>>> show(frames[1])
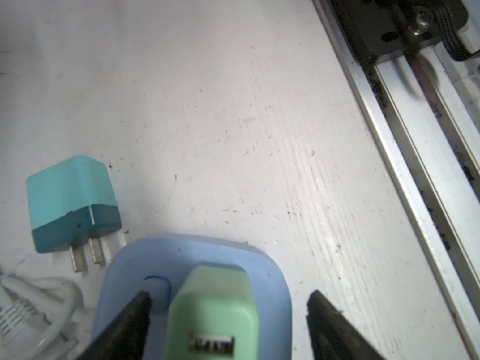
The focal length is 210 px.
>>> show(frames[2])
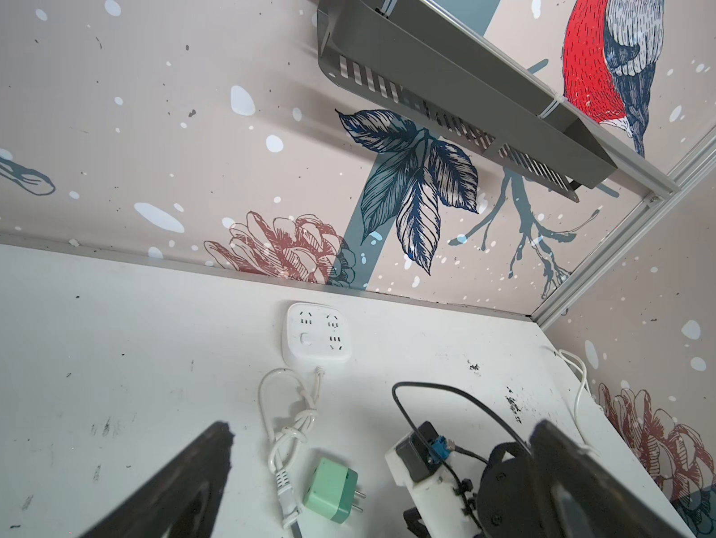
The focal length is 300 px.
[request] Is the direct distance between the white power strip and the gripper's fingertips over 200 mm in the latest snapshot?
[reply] yep
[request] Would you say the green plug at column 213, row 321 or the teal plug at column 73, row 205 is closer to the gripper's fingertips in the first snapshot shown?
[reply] the green plug
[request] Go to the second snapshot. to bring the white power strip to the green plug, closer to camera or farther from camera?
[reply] closer
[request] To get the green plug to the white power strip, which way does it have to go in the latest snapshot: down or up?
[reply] up
